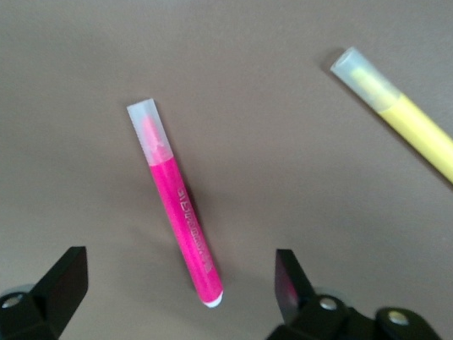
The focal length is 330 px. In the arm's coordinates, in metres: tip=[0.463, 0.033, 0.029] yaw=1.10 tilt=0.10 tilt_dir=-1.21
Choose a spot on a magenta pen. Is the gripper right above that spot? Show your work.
Magenta pen: at (177, 213)
Where the gripper would land: (190, 234)
Gap right in the image ~ -0.007 m
Gap up in the image ~ 0.013 m
Image right, in the arm's axes = (cos(yaw), sin(yaw)) = (cos(1.10), sin(1.10)) = (0.454, 0.891)
Image up, in the arm's axes = (-sin(yaw), cos(yaw)) = (-0.891, 0.454)
Move = gap right * image right + gap up * image up = -0.007 * (0.454, 0.891) + 0.013 * (-0.891, 0.454) = (-0.015, 0.000) m
Goal = tip + move = (0.463, 0.033) + (-0.015, 0.000) = (0.448, 0.033) m
Length of the move = sqrt((-0.015)**2 + 0.000**2) = 0.015 m
Lined up (within 0.02 m)? 0.015 < 0.02, so yes
